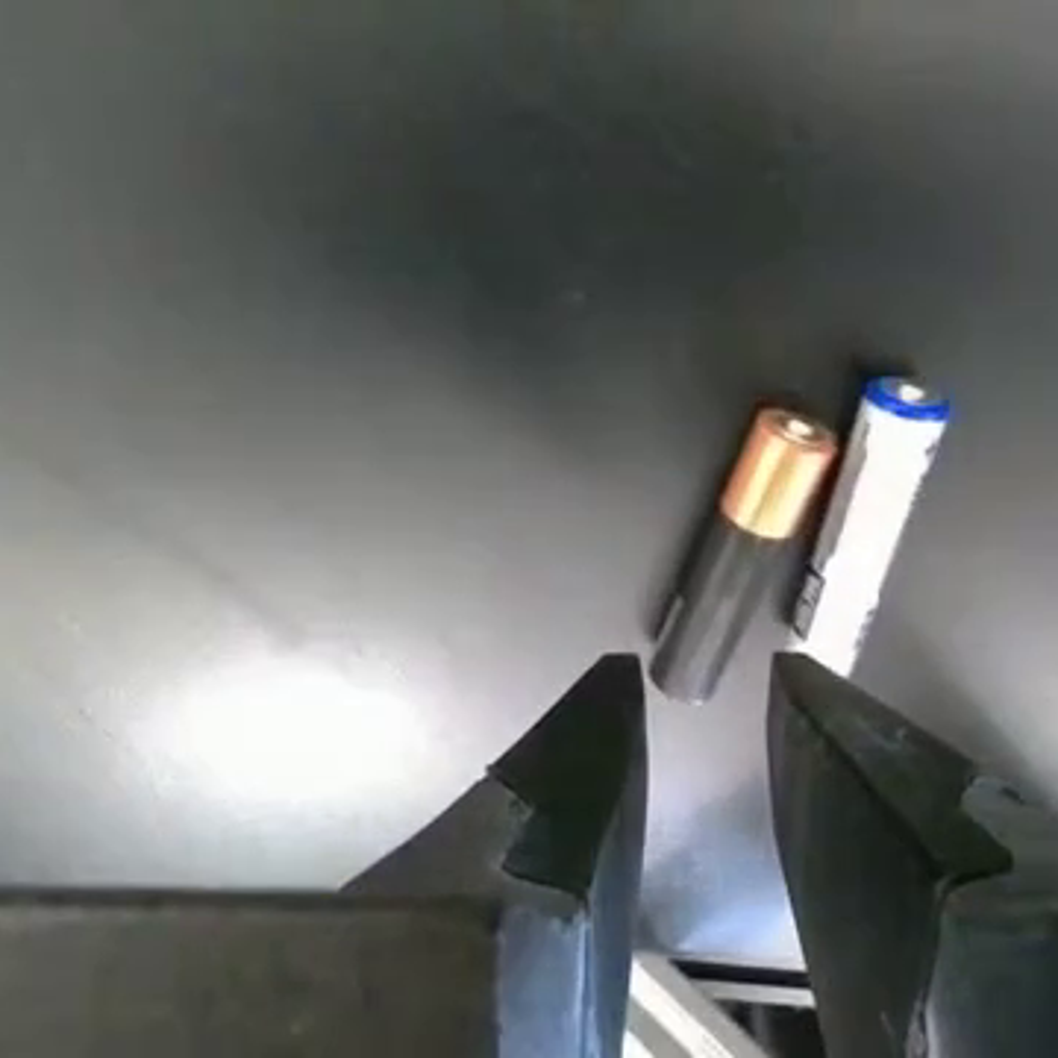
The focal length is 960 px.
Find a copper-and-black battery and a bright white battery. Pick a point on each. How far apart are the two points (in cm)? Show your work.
Copper-and-black battery: at (789, 451), depth: about 11.1 cm
Bright white battery: at (900, 424), depth: about 10.9 cm
Difference in the image plane: about 1.3 cm
Depth difference = 11.1 - 10.9 = 0.2 cm
Distance = sqrt(difference in the image plane^2 + depth difference^2) = sqrt(1.3^2 + 0.2^2) = 1.3 cm
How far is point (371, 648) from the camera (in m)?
0.137
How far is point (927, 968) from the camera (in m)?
0.067
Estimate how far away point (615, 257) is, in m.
0.110
